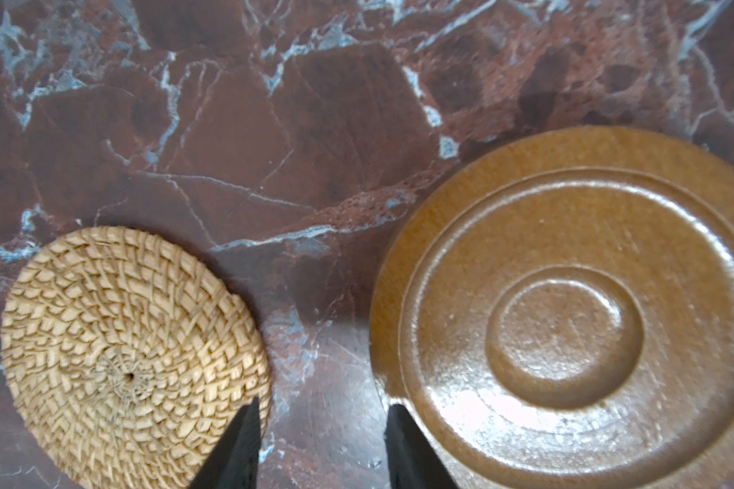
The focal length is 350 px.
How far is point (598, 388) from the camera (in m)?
0.100
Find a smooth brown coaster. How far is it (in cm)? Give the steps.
Position in the image: (591, 342)
Edge pixels: (469, 165), (724, 479)
Span in the image = √((724 − 469)² + (479 − 165)²) = 405 px
Actual span ≈ 10.7 cm
Depth = focal length × actual span ÷ span in the image = 350 × 10.7 ÷ 405 = 9.2 cm
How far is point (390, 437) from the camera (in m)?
0.090
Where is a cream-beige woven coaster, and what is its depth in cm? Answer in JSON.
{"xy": [133, 358], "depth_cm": 12.5}
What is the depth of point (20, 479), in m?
0.153
